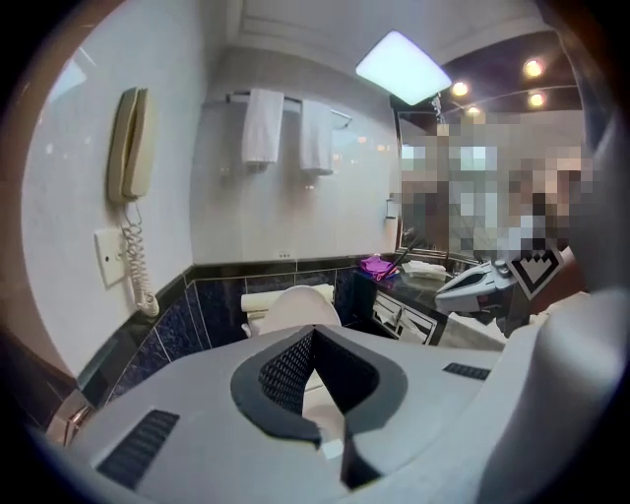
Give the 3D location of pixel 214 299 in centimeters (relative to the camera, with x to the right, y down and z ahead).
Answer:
(-44.5, 22.7, 58.6)

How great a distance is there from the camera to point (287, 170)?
61.3 cm

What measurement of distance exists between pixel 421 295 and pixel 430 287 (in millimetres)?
131

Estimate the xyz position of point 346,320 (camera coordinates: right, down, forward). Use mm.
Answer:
(217, 458, 898)

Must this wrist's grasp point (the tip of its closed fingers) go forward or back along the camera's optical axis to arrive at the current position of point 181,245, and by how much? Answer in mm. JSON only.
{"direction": "forward", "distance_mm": 326}

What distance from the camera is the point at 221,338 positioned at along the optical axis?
24.45 inches

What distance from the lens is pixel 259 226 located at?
2.014 feet

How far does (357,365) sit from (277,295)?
0.618m

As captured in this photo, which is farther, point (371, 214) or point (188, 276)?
point (371, 214)

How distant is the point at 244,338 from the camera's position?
666 millimetres

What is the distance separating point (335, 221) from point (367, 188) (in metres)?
0.294

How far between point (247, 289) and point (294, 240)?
0.315 meters

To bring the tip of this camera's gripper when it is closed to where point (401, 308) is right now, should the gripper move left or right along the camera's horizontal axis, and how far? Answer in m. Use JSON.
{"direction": "right", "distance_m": 0.371}

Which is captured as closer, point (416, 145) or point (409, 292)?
point (409, 292)

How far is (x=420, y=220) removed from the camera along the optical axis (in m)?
0.974

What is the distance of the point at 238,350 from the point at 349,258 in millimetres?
793

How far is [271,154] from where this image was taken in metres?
0.484

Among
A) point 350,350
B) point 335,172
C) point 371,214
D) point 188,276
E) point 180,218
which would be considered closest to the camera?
point 350,350

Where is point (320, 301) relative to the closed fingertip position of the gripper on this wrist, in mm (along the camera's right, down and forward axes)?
(23, 149, 449)

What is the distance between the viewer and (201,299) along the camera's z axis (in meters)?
0.562

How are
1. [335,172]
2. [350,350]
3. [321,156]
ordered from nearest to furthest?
[350,350] < [321,156] < [335,172]

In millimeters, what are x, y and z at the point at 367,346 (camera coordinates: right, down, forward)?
(30, 54, 71)

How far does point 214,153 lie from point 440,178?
1.413 metres

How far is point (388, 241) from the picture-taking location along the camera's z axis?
3.021 feet

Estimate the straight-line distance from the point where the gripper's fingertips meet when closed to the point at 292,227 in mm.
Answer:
588

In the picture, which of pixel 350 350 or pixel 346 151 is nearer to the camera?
pixel 350 350

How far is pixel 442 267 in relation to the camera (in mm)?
699
